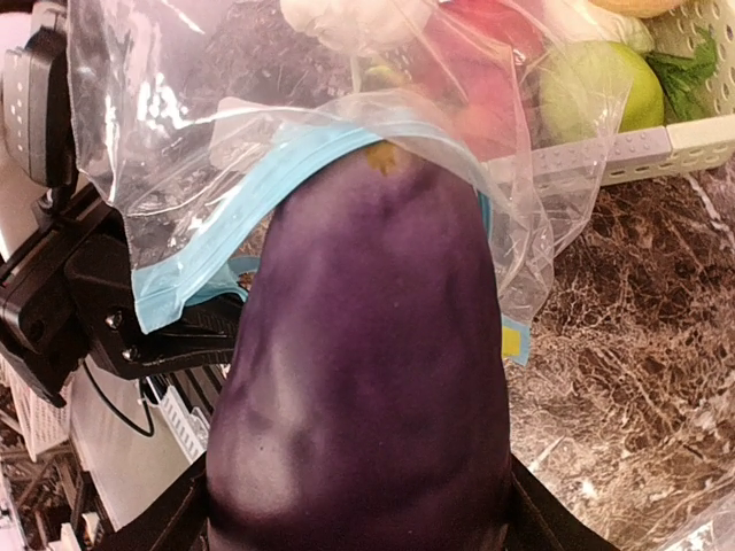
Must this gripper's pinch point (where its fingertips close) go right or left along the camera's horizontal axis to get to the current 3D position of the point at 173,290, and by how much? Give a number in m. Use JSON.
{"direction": "left", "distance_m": 0.045}

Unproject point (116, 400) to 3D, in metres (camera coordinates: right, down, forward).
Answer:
(-0.369, 0.190, 0.508)

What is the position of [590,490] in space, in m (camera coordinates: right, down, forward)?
(0.138, 0.127, 0.180)

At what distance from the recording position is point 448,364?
0.061 m

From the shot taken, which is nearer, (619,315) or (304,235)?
(304,235)

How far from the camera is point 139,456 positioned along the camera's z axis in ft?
1.504

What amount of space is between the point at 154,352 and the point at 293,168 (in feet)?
0.365

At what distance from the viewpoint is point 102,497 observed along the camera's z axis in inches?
21.76

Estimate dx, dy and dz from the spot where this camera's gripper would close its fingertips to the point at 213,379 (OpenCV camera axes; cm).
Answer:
(-14.6, 5.2, 27.8)

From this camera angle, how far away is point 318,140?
0.070m

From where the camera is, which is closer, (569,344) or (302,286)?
(302,286)

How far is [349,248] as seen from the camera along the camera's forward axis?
0.061 metres

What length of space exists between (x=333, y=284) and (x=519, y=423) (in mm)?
202

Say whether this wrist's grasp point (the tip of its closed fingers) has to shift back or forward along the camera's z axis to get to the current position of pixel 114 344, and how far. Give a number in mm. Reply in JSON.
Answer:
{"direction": "forward", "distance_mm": 36}

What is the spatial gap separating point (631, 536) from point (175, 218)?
0.908ft

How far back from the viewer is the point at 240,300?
132 mm

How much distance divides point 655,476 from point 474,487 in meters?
0.197

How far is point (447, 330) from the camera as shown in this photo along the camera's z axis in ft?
0.203

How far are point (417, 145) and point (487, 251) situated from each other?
0.078 feet

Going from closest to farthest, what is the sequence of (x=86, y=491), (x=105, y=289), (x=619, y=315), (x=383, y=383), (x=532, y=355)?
(x=383, y=383) < (x=105, y=289) < (x=619, y=315) < (x=532, y=355) < (x=86, y=491)

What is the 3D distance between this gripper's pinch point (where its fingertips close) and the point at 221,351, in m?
0.072

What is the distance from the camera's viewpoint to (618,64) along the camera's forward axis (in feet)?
0.443

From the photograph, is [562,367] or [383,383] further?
[562,367]

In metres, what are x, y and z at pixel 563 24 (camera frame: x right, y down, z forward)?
(0.116, -0.142, 0.170)

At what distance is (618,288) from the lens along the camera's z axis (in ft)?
0.620

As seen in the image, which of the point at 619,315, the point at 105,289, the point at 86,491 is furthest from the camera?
the point at 86,491

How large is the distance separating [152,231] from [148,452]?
495mm
